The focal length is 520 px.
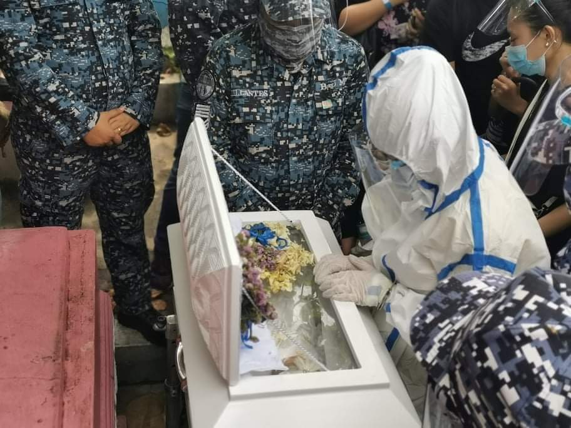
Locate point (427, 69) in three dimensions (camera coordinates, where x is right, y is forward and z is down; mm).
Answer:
(288, 1055, -294)

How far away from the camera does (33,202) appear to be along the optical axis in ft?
5.91

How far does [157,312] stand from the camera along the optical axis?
2260mm

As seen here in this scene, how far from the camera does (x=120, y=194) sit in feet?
6.33

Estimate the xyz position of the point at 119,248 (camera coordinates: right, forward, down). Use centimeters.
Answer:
(-66, 206, 14)

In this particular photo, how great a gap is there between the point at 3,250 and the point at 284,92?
0.90 meters

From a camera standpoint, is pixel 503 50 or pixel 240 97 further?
pixel 503 50

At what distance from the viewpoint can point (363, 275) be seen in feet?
4.13

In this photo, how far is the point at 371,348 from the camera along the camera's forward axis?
109 centimetres

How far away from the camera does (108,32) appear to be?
167 cm

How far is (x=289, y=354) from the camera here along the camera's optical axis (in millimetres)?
1121

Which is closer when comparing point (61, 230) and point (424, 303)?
point (424, 303)

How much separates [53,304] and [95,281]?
0.54 feet

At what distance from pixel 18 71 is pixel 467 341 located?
1.47 metres

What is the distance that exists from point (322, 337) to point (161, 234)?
144 cm

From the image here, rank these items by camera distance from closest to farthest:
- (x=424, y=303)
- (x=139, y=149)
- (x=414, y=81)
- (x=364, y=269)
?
(x=424, y=303)
(x=414, y=81)
(x=364, y=269)
(x=139, y=149)

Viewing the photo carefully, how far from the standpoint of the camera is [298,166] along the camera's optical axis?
1.68m

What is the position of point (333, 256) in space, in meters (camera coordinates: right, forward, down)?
(0.12, 1.34, 0.11)

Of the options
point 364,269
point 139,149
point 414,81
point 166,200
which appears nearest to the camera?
point 414,81

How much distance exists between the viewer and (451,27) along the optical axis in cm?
205

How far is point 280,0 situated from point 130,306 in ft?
4.47

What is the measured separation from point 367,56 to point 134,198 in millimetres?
1160

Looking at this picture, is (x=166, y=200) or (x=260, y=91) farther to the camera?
(x=166, y=200)
